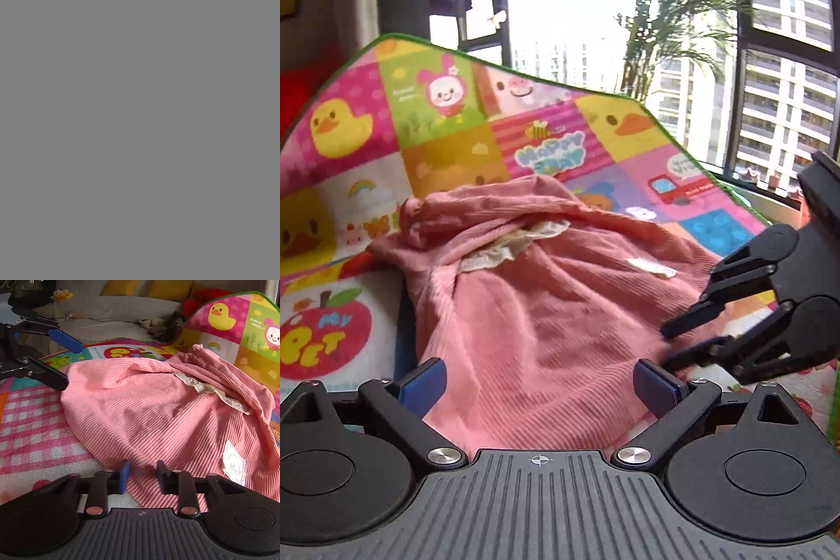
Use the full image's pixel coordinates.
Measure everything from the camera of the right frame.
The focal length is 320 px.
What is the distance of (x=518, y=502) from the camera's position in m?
0.047

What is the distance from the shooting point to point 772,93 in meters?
1.432

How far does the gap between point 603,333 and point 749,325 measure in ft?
0.543

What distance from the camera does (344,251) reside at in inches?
20.88

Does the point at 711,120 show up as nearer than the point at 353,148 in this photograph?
No

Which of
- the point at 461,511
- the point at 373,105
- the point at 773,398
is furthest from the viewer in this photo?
the point at 373,105

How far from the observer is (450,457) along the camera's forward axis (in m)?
0.059

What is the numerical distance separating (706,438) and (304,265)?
696 mm

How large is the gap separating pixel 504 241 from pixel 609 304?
14.6 cm

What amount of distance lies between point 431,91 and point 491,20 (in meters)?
2.513

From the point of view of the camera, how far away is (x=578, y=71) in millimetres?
2201

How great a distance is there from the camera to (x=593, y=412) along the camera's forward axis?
0.692 ft

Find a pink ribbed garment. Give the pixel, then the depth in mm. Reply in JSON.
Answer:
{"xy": [545, 310], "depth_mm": 294}

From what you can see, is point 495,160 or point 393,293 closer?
point 393,293

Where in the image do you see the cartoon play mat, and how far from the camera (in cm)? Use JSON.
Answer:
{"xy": [323, 335], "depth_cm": 26.2}

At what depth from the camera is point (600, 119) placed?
634 mm

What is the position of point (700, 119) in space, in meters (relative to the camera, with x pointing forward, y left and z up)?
(1.850, -0.969, 1.087)

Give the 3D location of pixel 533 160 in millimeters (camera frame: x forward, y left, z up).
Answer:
(617, 52, 241)

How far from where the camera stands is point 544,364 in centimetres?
25.0
